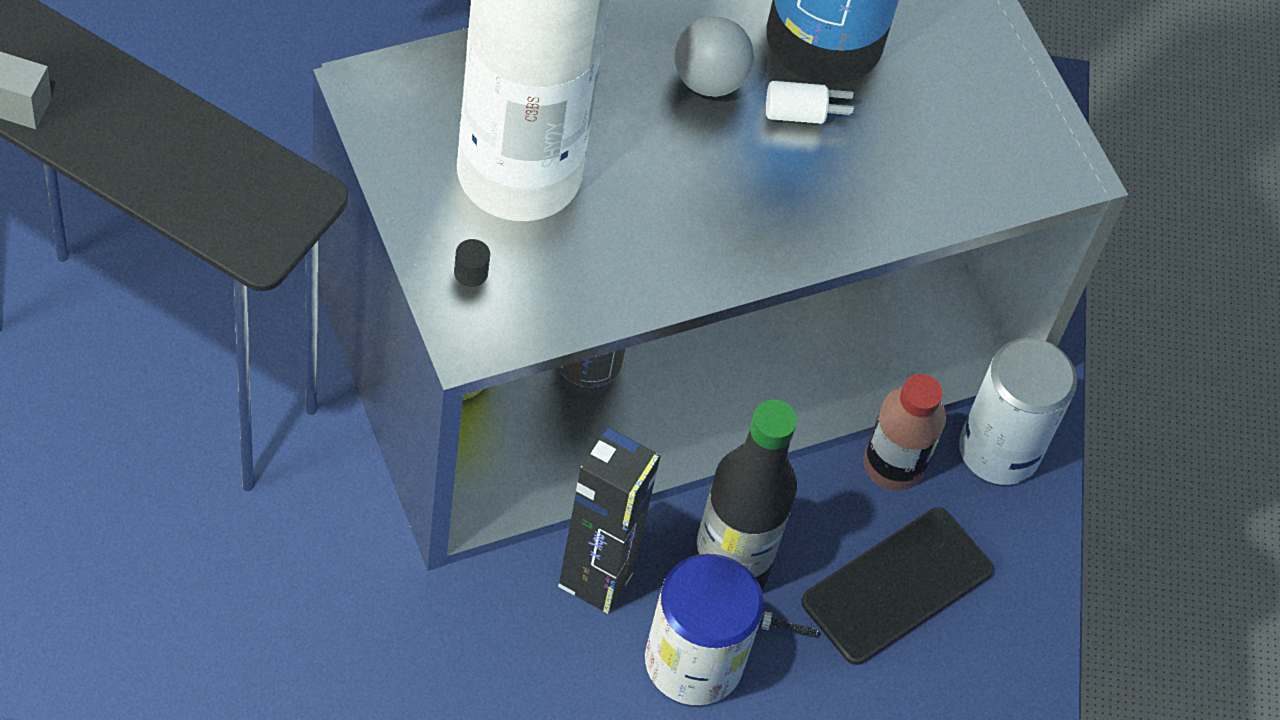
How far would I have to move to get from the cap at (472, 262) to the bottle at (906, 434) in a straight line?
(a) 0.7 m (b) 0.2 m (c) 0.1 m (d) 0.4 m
(d)
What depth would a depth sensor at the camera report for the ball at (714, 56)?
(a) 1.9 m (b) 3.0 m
(a)
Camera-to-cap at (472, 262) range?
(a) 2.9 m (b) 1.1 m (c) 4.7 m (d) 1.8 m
(d)
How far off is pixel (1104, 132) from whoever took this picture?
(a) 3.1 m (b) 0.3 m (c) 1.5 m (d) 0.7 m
(a)
